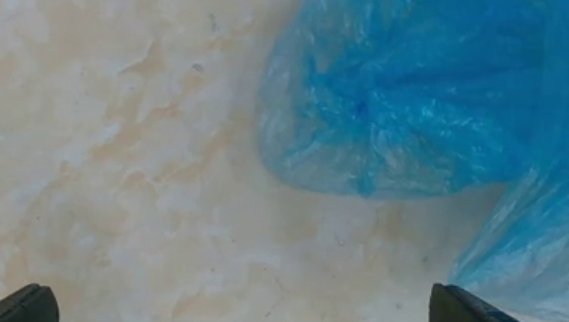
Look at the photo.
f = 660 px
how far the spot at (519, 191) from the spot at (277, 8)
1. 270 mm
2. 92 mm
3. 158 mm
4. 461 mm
3.
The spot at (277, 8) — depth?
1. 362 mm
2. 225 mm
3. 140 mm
1.
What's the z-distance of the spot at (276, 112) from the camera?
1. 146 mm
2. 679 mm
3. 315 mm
3.
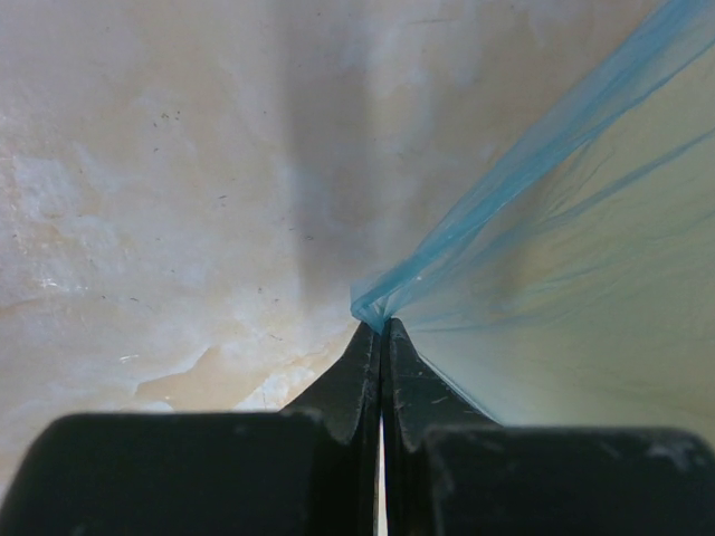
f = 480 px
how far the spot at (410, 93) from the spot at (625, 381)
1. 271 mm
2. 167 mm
2.
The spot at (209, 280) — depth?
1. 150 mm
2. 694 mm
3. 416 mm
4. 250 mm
1.
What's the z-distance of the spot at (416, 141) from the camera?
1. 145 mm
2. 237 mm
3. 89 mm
1.
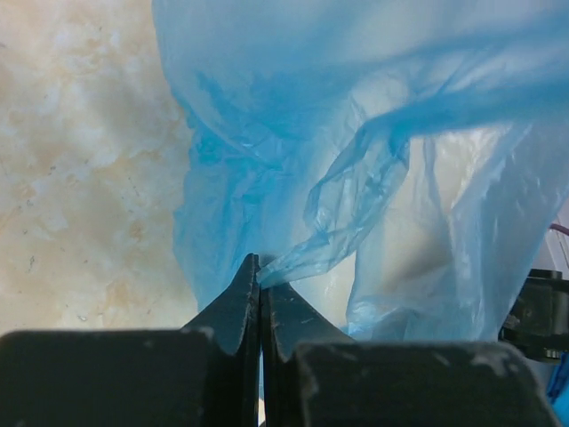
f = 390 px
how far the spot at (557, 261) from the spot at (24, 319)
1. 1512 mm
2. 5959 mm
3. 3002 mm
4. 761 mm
4.
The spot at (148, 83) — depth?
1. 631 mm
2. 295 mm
2.
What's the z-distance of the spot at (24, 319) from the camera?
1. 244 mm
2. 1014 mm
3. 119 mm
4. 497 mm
1.
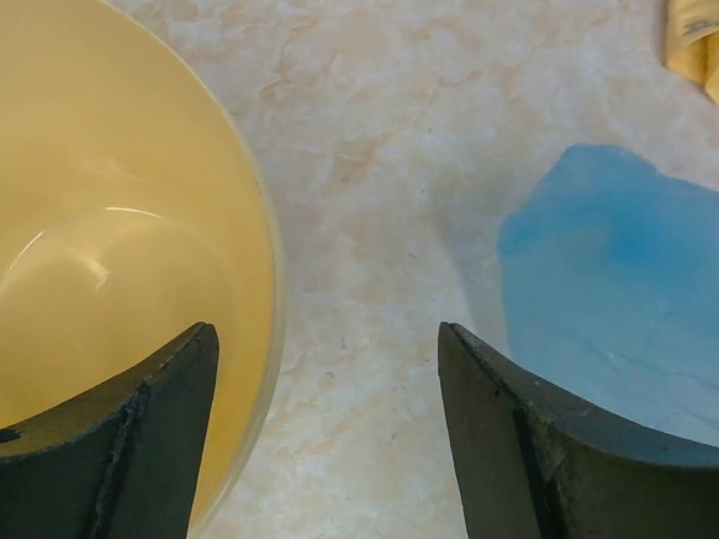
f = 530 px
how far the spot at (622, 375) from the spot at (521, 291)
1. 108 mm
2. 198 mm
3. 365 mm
1.
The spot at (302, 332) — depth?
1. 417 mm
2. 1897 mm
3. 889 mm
1.
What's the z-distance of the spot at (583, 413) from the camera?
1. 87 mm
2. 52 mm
1.
